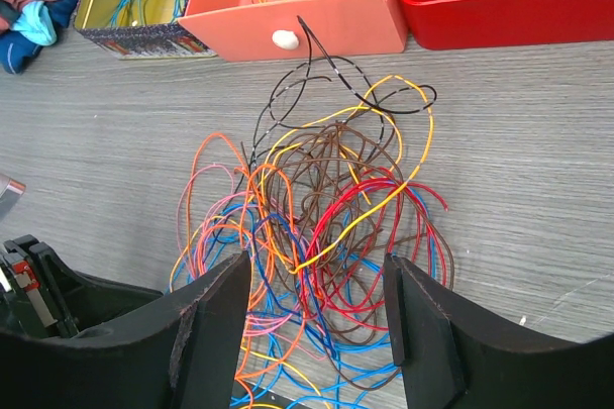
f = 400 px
### To get the red tray at (451, 12) out of the picture by the longest sideways route, do I slide it left or right?
left

### Suppose a fan blew on the red tray at (451, 12) from the side that faces the centre of the picture. Which way would it get pushed, right or left?
right

